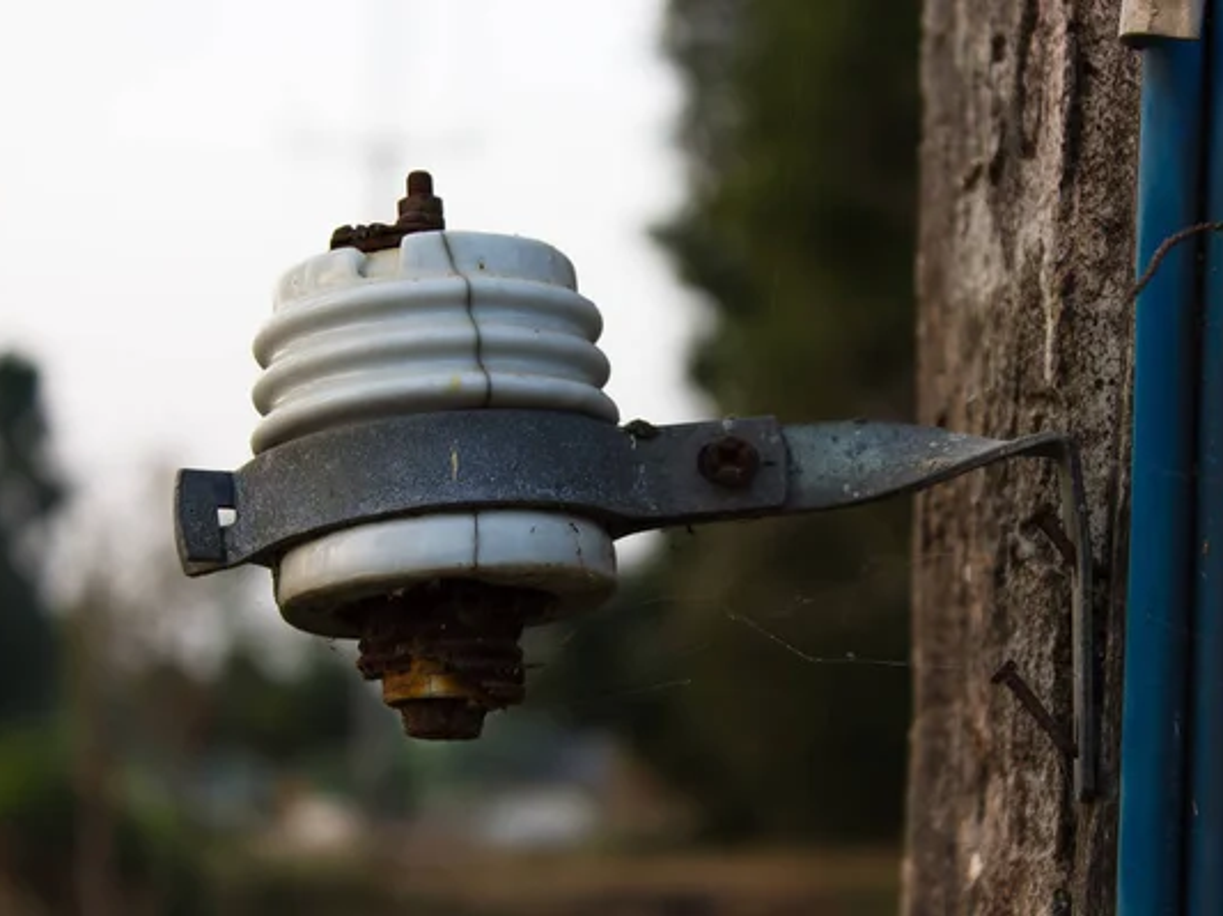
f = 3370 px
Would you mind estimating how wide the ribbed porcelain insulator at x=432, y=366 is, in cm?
approx. 7.6 cm

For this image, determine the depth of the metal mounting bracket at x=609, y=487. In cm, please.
approx. 75.3 cm

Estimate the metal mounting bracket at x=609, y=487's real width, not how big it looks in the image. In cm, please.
approx. 2.3 cm

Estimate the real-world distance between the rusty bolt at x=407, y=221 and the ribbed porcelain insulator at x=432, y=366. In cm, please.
approx. 5.2 cm

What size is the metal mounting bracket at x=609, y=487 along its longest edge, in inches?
approx. 8.0 in

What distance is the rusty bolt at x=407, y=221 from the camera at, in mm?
approx. 776 mm

